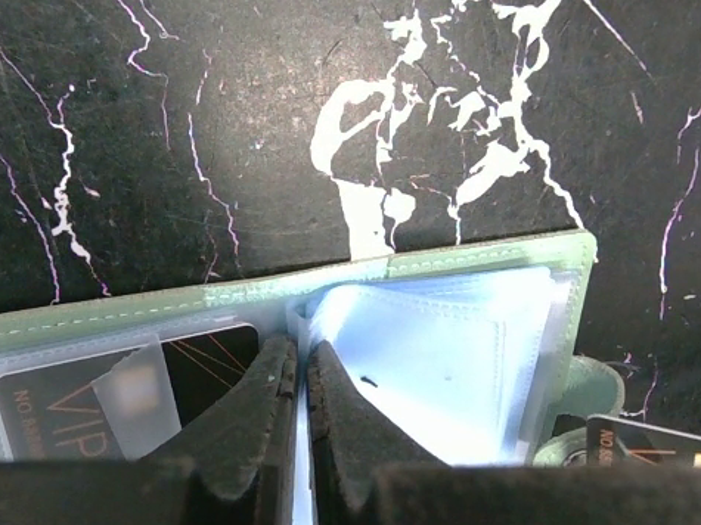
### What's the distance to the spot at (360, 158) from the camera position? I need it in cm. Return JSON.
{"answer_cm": 13.5}

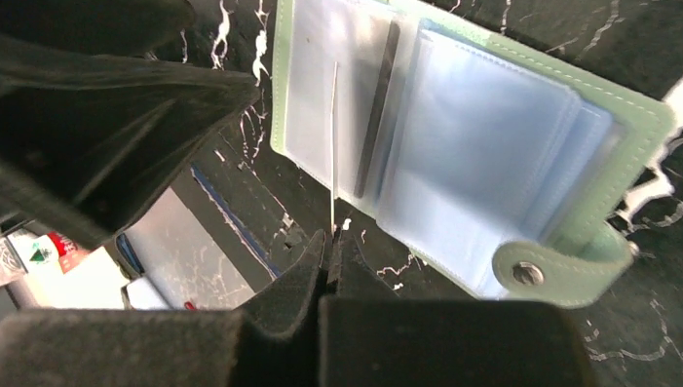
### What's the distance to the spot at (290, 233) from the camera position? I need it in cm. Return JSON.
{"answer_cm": 28.7}

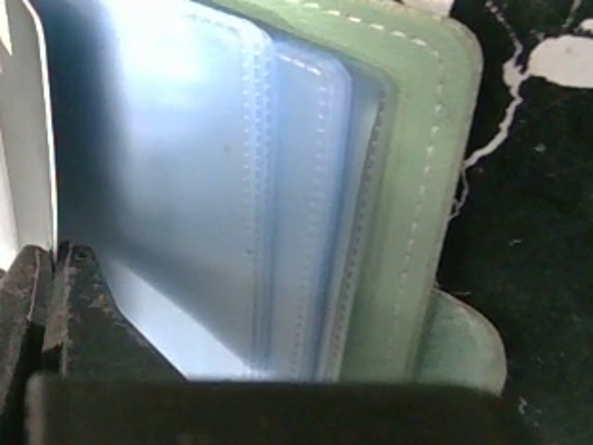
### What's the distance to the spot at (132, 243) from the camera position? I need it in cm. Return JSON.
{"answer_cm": 15.2}

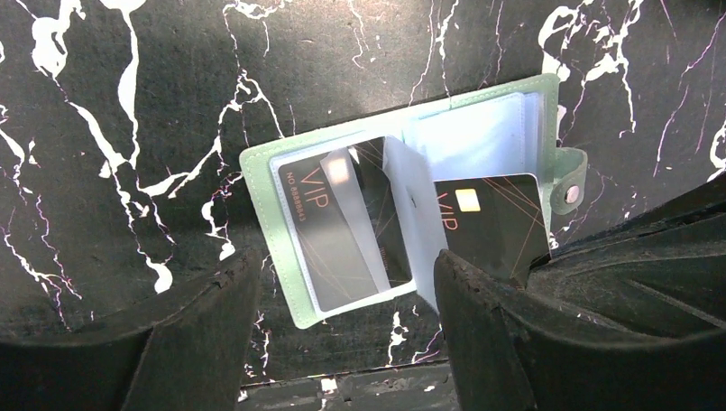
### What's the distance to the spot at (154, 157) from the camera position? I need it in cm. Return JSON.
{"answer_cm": 16.6}

